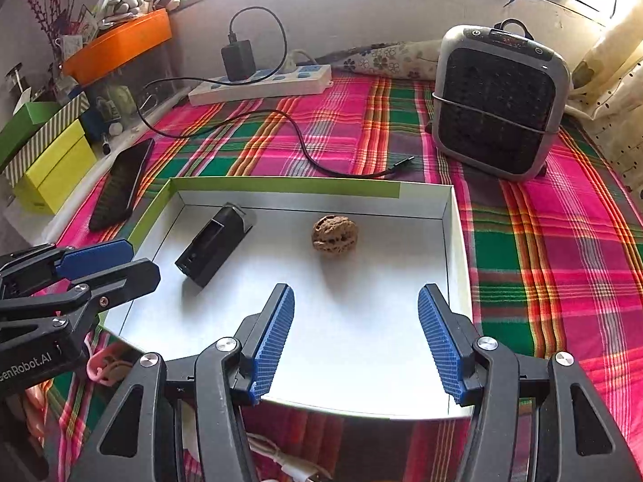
Operator: Which way in the image, up or down, should the robot move the shallow white box at (212, 319) to put it at the brown walnut?
Options: up | down
Robot: up
Operator: Looking at this image, is the brown walnut narrow enough for a gripper whose fingers open to 0.012 meters?
Options: No | Yes
Robot: No
Operator: Which way should someone move the small heater so it appears centred left-to-right in the photo, with the camera unchanged?
Options: left | right
Robot: left
Operator: in the picture, is the black phone down or up relative to the small heater?
Options: down | up
Robot: down
Operator: The shallow white box at (212, 319) is where the small heater has to end up. Which way does it move, left or right?
Options: left | right
Robot: left
Operator: To reach the brown walnut, which vertical direction in the picture must the power strip travel?
Options: up | down
Robot: down
Operator: If the robot picked up the black phone, would it need to carry it left or right to reach the power strip?
Options: left | right
Robot: right
Operator: To reach the brown walnut, which way would the black phone need to slide across the image, right or left?
Options: left | right
Robot: right
